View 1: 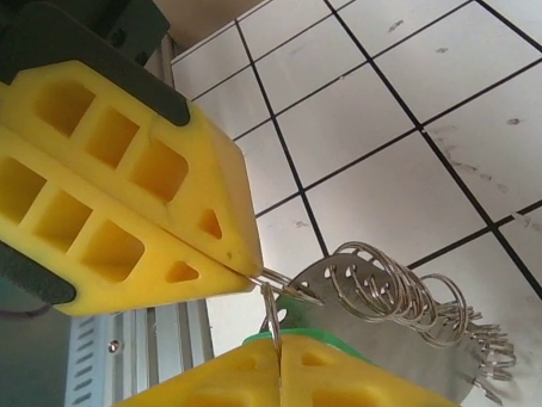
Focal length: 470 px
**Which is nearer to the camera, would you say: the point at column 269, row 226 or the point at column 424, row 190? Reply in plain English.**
Of the point at column 269, row 226 and the point at column 424, row 190, the lower depth value goes to the point at column 424, row 190.

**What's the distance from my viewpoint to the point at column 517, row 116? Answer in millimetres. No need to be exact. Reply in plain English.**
The distance from the camera to the point at column 517, row 116 is 311 millimeters.

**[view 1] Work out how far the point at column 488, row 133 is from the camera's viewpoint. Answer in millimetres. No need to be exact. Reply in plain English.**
The range from the camera to the point at column 488, row 133 is 316 millimeters.

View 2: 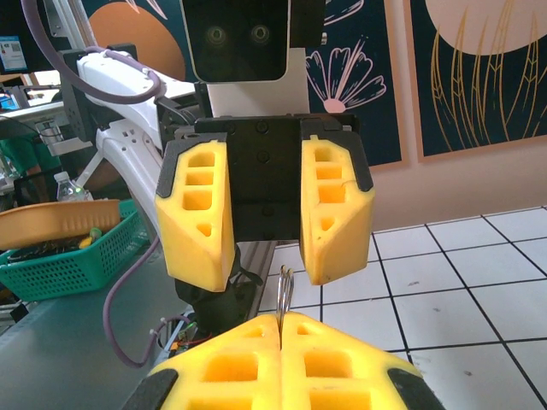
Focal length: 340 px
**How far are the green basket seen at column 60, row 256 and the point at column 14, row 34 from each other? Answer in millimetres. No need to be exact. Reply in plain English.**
Taking depth into account, the green basket seen at column 60, row 256 and the point at column 14, row 34 are 490 millimeters apart.

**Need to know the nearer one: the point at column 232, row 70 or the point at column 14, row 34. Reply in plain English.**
From the camera's viewpoint, the closer of the point at column 232, row 70 and the point at column 14, row 34 is the point at column 232, row 70.

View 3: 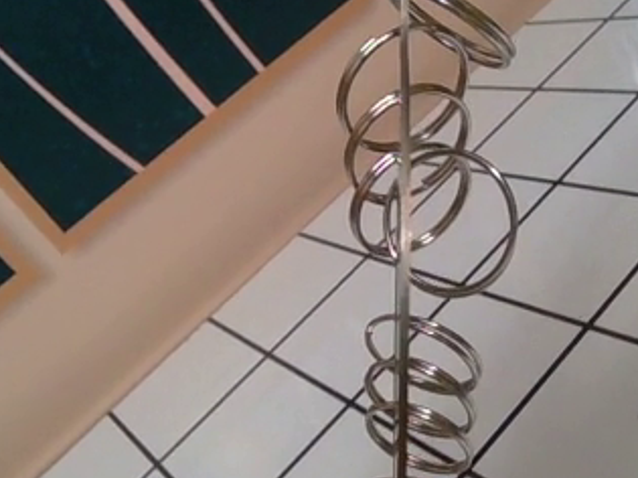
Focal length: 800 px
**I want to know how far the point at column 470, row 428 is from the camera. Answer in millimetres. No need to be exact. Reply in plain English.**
The camera's distance to the point at column 470, row 428 comes out to 392 millimeters.

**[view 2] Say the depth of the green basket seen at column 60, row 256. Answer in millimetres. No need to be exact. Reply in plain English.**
The distance from the camera to the green basket seen at column 60, row 256 is 644 millimeters.

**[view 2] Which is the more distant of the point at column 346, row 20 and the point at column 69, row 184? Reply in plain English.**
Of the point at column 346, row 20 and the point at column 69, row 184, the one with the larger depth is the point at column 69, row 184.

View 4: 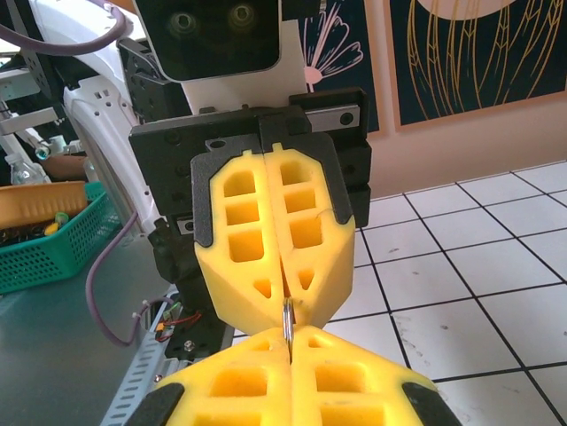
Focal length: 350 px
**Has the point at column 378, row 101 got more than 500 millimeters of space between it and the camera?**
yep

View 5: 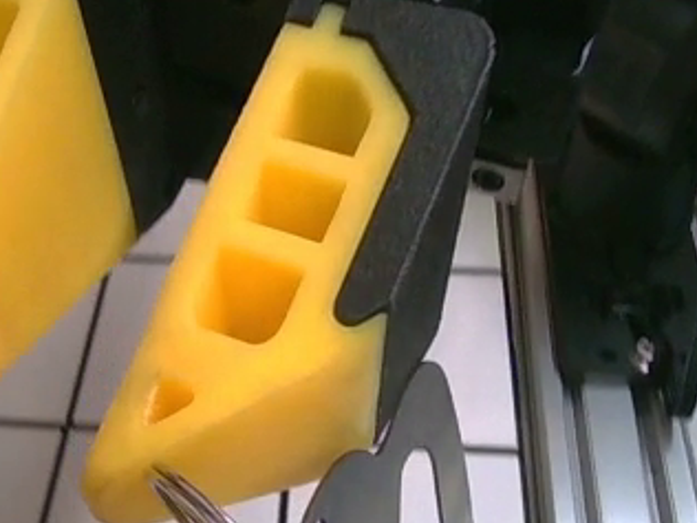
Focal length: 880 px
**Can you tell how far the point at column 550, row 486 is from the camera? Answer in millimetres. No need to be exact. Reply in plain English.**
Judging by eye, the point at column 550, row 486 is 367 millimeters from the camera.

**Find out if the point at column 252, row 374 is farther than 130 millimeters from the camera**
nope

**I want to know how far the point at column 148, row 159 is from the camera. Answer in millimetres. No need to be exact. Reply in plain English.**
The point at column 148, row 159 lies at roughly 153 millimeters from the camera.

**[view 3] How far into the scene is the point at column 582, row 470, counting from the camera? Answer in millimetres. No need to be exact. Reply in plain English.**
The point at column 582, row 470 sits 339 millimeters from the camera.

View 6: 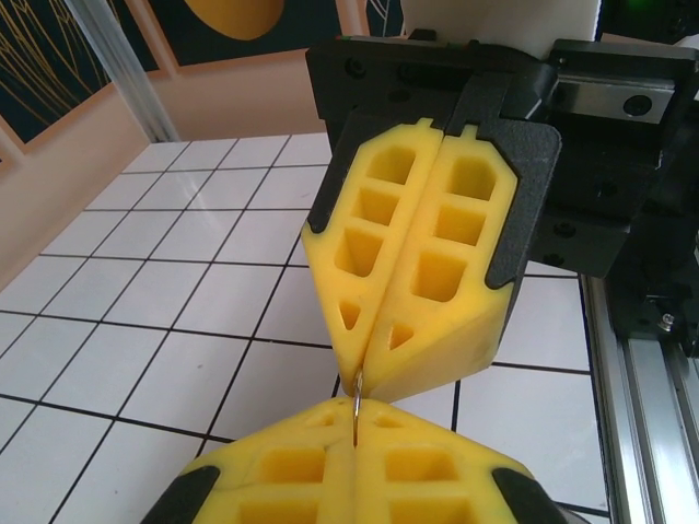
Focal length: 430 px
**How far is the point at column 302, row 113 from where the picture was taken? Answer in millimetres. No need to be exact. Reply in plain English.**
Along the camera's viewing axis, the point at column 302, row 113 is 750 millimeters out.

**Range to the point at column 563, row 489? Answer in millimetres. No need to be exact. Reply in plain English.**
Judging by eye, the point at column 563, row 489 is 282 millimeters from the camera.

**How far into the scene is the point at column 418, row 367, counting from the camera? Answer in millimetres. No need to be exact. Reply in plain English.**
In this image, the depth of the point at column 418, row 367 is roughly 94 millimeters.

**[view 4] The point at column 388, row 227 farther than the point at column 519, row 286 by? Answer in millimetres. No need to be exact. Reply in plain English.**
How much farther the point at column 388, row 227 is than the point at column 519, row 286 from the camera: 180 millimeters.

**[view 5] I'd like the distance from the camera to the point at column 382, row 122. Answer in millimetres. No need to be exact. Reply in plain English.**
The camera sees the point at column 382, row 122 at a depth of 103 millimeters.

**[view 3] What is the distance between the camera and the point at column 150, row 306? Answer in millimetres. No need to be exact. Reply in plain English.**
The point at column 150, row 306 lies at roughly 638 millimeters from the camera.

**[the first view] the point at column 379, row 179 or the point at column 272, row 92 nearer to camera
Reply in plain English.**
Measured from the camera, the closer of the point at column 379, row 179 and the point at column 272, row 92 is the point at column 379, row 179.

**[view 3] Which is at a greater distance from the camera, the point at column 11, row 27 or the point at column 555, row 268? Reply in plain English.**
Given the point at column 11, row 27 and the point at column 555, row 268, the farther one from the lens is the point at column 11, row 27.

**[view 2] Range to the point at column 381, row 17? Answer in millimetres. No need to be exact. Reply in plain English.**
The z-distance from the camera to the point at column 381, row 17 is 596 millimeters.

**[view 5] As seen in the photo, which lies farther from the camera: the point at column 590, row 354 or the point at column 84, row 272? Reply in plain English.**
Depth comparison of the point at column 590, row 354 and the point at column 84, row 272: the farther is the point at column 590, row 354.

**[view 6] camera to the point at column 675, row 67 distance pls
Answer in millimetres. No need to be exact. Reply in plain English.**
Relative to the camera, the point at column 675, row 67 sits at a depth of 103 millimeters.

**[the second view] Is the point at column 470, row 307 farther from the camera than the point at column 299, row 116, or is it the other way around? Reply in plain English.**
In terms of distance to the camera, between the point at column 470, row 307 and the point at column 299, row 116 the larger belongs to the point at column 470, row 307.

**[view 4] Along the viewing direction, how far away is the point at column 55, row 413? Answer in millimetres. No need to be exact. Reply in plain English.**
Judging by eye, the point at column 55, row 413 is 406 millimeters from the camera.

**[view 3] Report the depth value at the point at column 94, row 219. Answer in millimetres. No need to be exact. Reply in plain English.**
The depth of the point at column 94, row 219 is 606 millimeters.

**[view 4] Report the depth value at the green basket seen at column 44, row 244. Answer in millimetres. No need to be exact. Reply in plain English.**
Along the camera's viewing axis, the green basket seen at column 44, row 244 is 626 millimeters out.

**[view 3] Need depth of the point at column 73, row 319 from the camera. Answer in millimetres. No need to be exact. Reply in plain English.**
The range from the camera to the point at column 73, row 319 is 609 millimeters.

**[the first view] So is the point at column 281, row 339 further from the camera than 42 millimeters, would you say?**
yep

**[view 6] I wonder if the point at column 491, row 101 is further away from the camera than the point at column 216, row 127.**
nope

